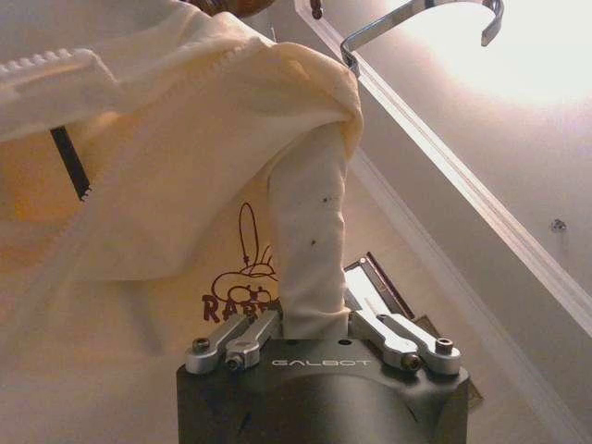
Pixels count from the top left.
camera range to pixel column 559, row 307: 2.43 m
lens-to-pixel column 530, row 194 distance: 2.34 m
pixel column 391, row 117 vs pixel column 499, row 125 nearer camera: Pixel column 499, row 125
